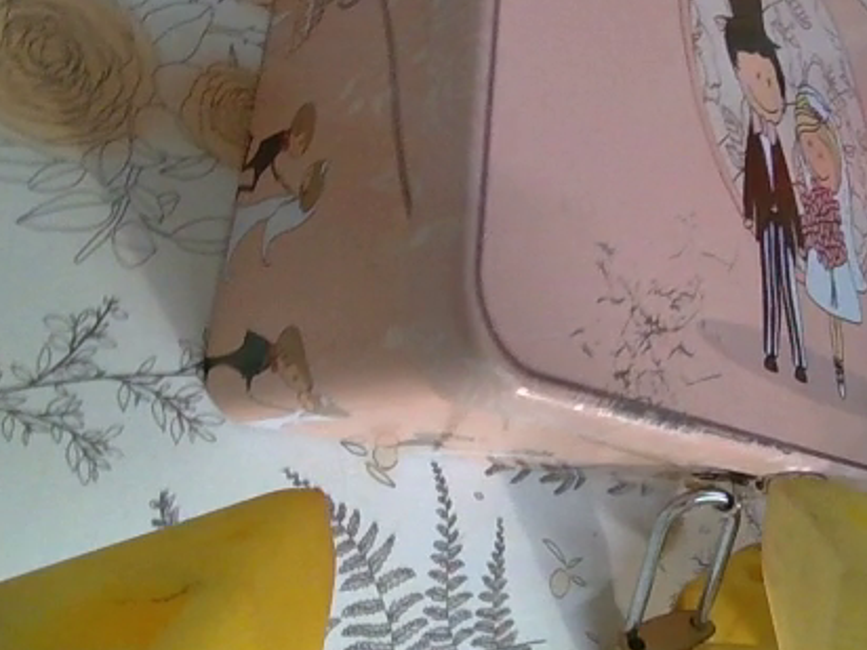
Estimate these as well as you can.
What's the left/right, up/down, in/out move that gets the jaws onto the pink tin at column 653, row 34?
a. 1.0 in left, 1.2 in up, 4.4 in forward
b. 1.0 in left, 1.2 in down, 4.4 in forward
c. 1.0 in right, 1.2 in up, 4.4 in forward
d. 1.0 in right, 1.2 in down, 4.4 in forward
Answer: c. 1.0 in right, 1.2 in up, 4.4 in forward
